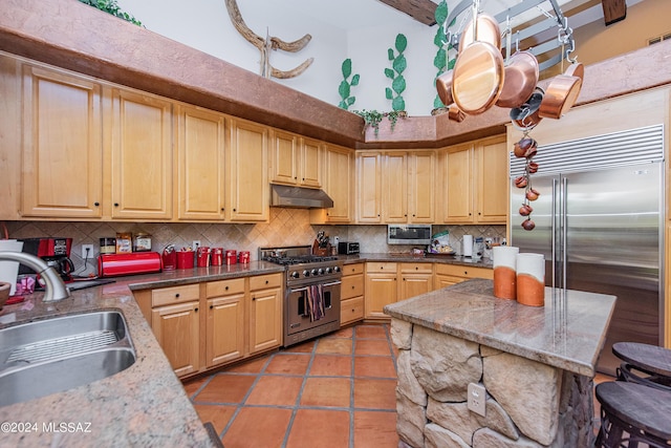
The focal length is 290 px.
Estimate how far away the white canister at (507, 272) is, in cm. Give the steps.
Endpoints: (506, 245), (502, 299)
True size ≈ 31.2 cm
Apparent size = √((506 - 502)² + (299 - 245)²) = 54 px
Distance = focal length × true size / apparent size = 290 × 31.2 / 54 = 167.6 cm
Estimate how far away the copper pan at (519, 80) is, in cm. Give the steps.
Endpoints: (526, 51), (513, 108)
True size ≈ 28.2 cm
Apparent size = √((526 - 513)² + (108 - 51)²) = 58 px
Distance = focal length × true size / apparent size = 290 × 28.2 / 58 = 141.0 cm
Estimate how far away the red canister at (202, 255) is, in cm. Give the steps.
Endpoints: (203, 246), (203, 267)
True size ≈ 21.3 cm
Apparent size = 267 - 246 = 21 px
Distance = focal length × true size / apparent size = 290 × 21.3 / 21 = 294.1 cm
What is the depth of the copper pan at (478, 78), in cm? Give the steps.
Endpoints: (477, 41), (477, 114)
True size ≈ 32.3 cm
Apparent size = 114 - 41 = 73 px
Distance = focal length × true size / apparent size = 290 × 32.3 / 73 = 128.3 cm
